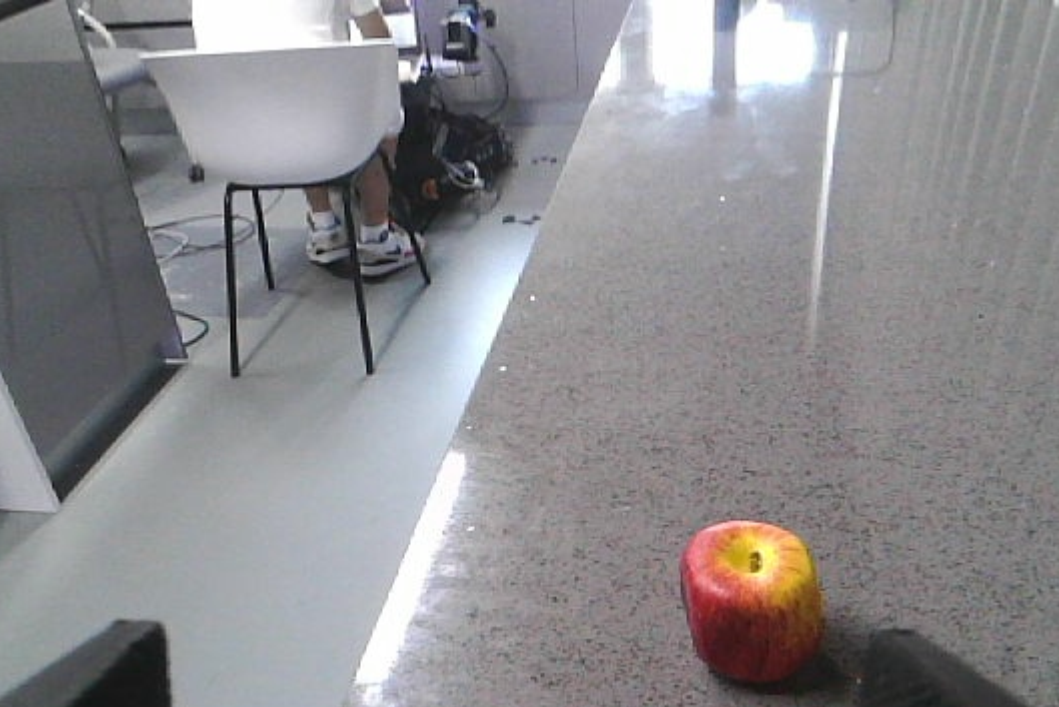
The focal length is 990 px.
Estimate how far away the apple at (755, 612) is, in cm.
46.2
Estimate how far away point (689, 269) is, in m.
0.872
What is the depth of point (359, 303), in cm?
239.0
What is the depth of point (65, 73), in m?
2.033
